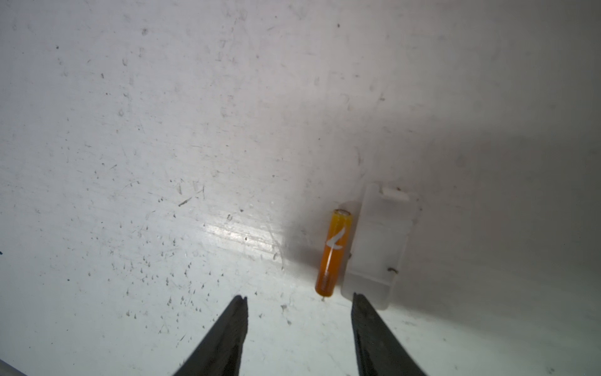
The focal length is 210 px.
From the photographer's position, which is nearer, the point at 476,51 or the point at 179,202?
the point at 476,51

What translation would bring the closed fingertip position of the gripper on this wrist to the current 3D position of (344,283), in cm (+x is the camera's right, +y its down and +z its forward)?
(2.6, 0.1, 2.3)

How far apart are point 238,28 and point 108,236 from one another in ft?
0.517

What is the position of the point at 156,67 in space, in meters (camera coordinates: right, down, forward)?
(-0.083, -0.063, 0.122)

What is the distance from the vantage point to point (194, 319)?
0.473ft

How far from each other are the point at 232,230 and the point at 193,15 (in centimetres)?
11.3

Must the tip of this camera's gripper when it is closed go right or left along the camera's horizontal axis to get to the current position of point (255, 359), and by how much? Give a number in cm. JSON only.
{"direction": "left", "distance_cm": 2.8}

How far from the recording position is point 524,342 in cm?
10.1

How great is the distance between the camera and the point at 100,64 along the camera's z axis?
13.0 cm

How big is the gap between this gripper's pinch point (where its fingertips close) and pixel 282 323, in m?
0.047

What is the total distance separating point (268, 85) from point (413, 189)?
8.7cm

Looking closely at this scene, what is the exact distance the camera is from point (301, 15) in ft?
0.332

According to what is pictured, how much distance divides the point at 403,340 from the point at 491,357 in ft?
0.133

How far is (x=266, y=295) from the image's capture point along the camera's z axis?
129 mm

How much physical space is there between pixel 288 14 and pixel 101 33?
117mm

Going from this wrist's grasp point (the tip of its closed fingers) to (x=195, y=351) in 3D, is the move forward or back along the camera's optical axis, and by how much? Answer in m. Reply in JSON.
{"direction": "back", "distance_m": 0.031}

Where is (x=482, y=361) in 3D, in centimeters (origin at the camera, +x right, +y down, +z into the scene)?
(9.2, 8.3, 10.6)

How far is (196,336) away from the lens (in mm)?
146

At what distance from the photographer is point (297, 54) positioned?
104 mm

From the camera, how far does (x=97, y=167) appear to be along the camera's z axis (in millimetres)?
143

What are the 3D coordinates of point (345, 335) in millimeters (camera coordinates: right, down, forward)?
(26, 81, 121)

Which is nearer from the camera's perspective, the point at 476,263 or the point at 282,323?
the point at 476,263

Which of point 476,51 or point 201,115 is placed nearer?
point 476,51

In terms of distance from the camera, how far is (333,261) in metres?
0.107

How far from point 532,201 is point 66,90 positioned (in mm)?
268
